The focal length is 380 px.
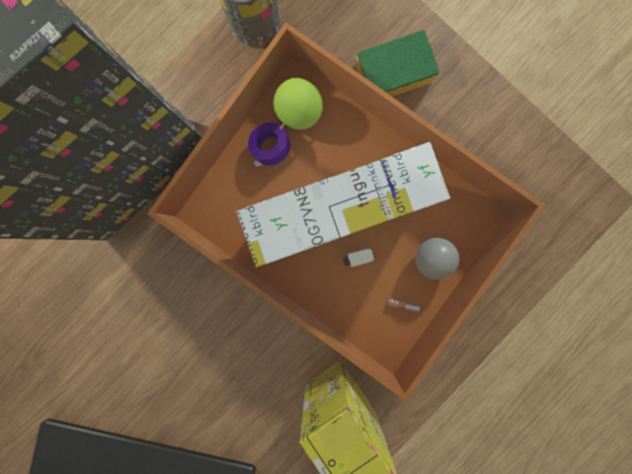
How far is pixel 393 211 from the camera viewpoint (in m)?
0.395

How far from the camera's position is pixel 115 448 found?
535 millimetres

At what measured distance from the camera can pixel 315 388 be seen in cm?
50.2

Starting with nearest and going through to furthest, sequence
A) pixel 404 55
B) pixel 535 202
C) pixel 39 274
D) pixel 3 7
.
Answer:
pixel 3 7, pixel 535 202, pixel 404 55, pixel 39 274

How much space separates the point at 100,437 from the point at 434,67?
699 millimetres

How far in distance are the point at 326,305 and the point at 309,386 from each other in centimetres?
11.3

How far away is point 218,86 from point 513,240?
0.458 m

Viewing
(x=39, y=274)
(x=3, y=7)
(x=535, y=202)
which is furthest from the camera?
(x=39, y=274)

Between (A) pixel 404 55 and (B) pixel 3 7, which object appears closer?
(B) pixel 3 7

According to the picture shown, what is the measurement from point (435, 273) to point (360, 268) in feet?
0.345

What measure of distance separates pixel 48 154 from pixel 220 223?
24.9cm

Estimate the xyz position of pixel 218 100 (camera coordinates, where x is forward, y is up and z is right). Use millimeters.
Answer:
(554, 201, -143)

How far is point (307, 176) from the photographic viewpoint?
54.8cm

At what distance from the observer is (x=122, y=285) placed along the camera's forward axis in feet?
1.809

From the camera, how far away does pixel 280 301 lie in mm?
489

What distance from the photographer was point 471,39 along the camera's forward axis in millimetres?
1208

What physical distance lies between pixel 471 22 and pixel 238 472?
1.367m

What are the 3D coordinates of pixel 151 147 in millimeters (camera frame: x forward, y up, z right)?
(432, 102, -188)

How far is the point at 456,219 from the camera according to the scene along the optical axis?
544 millimetres

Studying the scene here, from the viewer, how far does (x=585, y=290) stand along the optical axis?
1190 millimetres

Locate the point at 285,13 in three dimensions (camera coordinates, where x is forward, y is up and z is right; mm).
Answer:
(555, 329, -44)

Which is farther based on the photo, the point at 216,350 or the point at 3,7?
the point at 216,350

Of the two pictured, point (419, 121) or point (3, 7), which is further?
point (419, 121)
